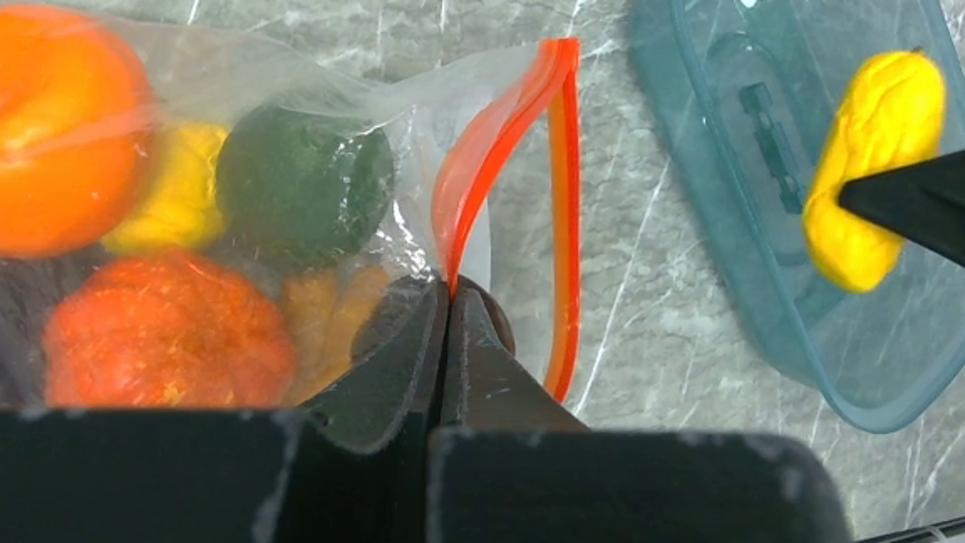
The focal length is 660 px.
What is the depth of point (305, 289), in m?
0.26
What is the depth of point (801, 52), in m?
0.51
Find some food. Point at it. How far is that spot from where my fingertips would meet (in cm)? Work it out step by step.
Where the fingertips would meet: at (455, 302), depth ≈ 14.9 cm
Food: at (892, 111), depth ≈ 31.8 cm
Forward = object depth − fingertip depth = 31.8 − 14.9 = 16.9 cm
Right of the fingertips ≈ 20.7 cm
Down from the fingertips ≈ -7.3 cm
Straight-line distance = √(forward² + right² + down²) = √(16.9² + 20.7² + (-7.3)²) = 27.7 cm
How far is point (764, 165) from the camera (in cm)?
48.5
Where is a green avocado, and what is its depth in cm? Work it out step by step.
Position in the image: (304, 181)
Edge pixels: (216, 174), (386, 212)
Size in pixels = √((386 − 216)² + (212 − 174)²) = 174 px
Physical size ≈ 6.7 cm
Distance = focal length × physical size / size in pixels = 660 × 6.7 / 174 = 25.4 cm
